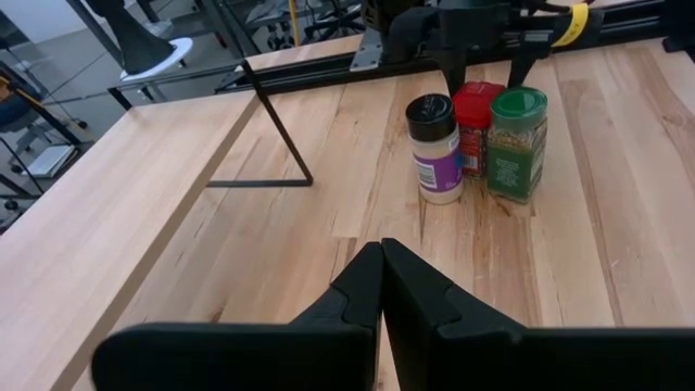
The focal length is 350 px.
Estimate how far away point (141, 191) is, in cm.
30.1
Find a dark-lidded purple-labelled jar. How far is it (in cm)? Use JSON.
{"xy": [437, 147], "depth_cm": 32.9}
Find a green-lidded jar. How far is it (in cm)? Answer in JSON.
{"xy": [515, 141], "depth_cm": 30.1}
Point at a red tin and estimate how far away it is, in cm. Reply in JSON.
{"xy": [477, 124], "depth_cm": 34.3}
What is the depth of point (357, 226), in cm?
39.9
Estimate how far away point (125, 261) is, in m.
0.247
